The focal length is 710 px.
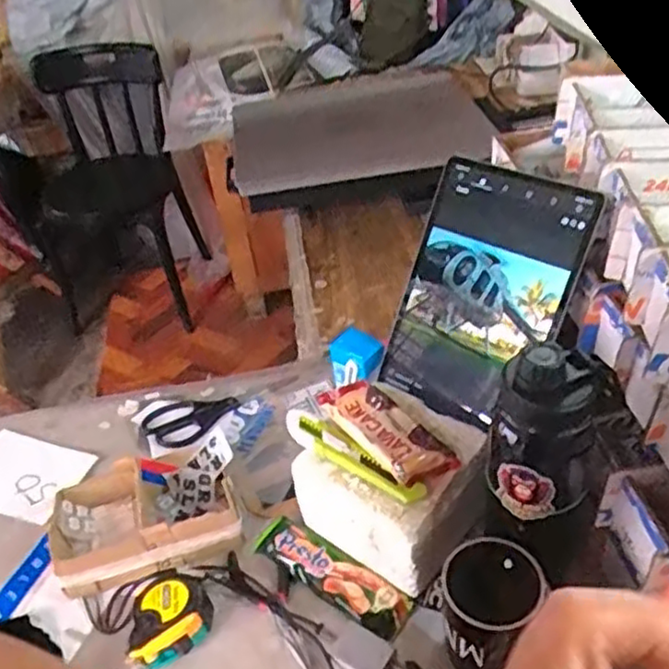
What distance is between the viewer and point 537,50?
1.73m

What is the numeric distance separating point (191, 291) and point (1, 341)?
28.10 inches

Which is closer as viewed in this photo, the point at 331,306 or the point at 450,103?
the point at 331,306

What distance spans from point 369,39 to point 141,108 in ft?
2.75

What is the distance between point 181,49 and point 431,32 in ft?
2.86

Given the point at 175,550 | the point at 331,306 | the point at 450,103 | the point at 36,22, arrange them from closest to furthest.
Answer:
the point at 175,550 < the point at 331,306 < the point at 450,103 < the point at 36,22

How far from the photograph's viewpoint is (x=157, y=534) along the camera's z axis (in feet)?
2.22

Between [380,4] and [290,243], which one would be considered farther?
[380,4]

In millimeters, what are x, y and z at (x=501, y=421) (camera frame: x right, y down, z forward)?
(130, 67, 547)

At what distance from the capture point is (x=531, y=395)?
1.679 feet

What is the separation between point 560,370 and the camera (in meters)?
0.50

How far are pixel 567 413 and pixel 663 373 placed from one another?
0.240ft

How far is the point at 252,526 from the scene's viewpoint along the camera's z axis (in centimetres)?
75.0

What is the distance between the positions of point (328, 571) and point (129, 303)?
2009mm

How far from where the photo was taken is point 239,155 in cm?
130.3

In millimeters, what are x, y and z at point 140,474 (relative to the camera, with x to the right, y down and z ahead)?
(-208, 150, 757)

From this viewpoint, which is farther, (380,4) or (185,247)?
(185,247)

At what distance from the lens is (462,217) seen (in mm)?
702

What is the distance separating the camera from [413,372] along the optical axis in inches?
28.87

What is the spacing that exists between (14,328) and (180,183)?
0.91m

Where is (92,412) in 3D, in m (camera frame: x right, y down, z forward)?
(-0.310, 0.100, 0.904)

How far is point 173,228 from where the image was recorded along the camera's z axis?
2.35 metres

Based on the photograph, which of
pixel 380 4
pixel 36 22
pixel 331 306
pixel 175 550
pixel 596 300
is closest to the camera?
pixel 596 300
